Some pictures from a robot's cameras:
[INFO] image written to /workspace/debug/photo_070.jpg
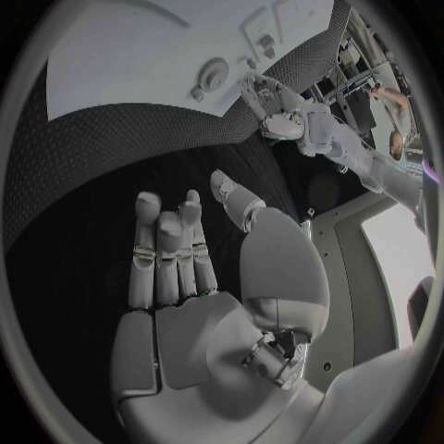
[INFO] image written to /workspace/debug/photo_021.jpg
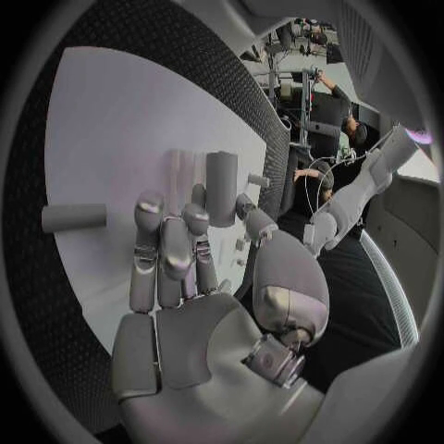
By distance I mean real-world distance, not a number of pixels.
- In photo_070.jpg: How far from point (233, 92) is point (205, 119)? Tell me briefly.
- Roughly 97 mm.
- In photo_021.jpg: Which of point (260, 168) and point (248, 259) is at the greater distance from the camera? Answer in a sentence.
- That's point (248, 259).
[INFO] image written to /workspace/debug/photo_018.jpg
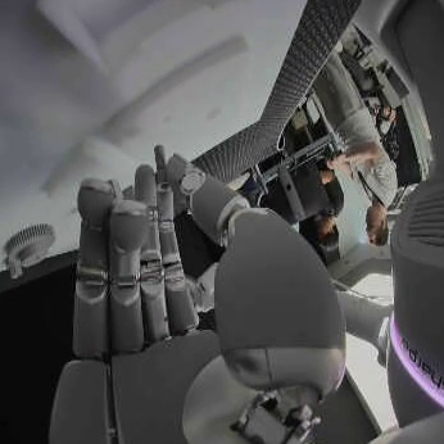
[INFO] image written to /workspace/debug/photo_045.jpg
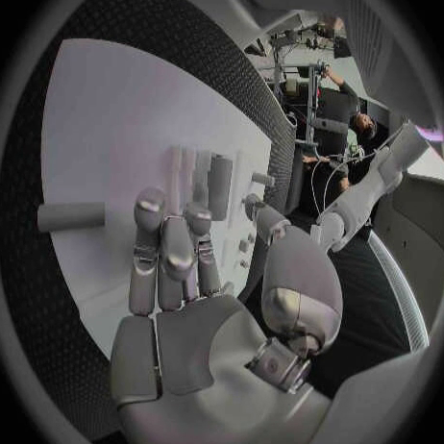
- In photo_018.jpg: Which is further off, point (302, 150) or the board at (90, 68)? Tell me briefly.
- Point (302, 150).
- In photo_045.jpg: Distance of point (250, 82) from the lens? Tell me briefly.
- Around 177 mm.
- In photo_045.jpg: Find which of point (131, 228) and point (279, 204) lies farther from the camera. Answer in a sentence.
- The farther one is point (279, 204).
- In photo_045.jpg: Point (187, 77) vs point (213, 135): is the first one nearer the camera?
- yes
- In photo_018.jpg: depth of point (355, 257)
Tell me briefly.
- Somewhere near 2734 mm.
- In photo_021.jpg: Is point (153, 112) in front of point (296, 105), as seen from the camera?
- yes
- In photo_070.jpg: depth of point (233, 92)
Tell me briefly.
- About 246 mm.
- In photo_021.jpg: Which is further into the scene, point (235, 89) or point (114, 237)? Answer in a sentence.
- That's point (235, 89).
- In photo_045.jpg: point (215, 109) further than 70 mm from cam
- yes
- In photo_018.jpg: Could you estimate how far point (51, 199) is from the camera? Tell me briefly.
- 104 mm from the camera.
